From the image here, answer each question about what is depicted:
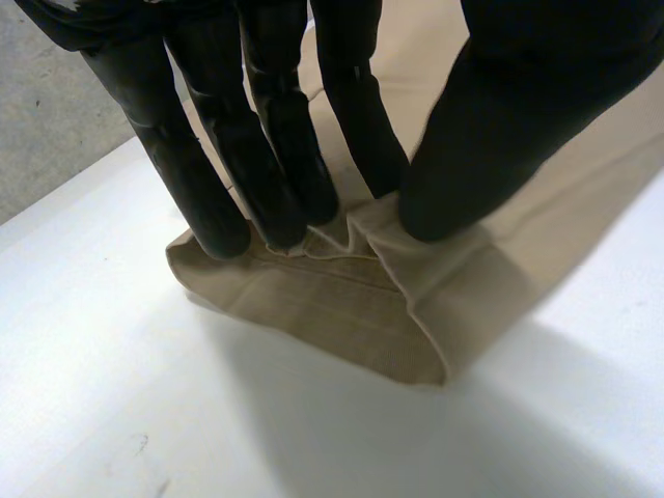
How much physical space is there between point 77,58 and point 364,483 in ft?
2.181

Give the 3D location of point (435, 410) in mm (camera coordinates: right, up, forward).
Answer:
(30, -47, 121)

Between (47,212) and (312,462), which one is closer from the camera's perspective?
(312,462)

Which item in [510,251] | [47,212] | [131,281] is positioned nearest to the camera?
[510,251]

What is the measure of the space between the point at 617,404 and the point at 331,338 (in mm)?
89

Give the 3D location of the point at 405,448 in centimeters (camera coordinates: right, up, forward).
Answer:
(2.1, -5.6, 11.6)

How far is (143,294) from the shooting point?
23.7 cm

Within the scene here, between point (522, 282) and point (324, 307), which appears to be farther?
point (324, 307)

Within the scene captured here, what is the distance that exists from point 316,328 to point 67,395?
0.134m

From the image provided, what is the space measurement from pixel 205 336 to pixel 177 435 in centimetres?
4.6

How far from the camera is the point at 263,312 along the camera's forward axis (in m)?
0.178

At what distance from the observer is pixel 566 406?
0.109m

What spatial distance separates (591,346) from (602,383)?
1.2cm

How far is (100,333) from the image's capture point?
0.224 meters

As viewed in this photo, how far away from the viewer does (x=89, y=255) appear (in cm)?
31.6

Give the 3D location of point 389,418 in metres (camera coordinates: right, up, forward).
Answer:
(0.017, -0.051, 0.124)

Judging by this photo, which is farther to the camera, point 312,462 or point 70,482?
point 70,482

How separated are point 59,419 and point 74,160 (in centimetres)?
52.8

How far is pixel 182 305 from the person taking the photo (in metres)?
0.212

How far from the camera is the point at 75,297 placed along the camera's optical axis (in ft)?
0.889

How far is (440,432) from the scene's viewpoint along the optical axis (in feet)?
0.380

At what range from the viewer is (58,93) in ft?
1.836

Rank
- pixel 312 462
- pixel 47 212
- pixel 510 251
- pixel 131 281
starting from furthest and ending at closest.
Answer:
pixel 47 212
pixel 131 281
pixel 510 251
pixel 312 462
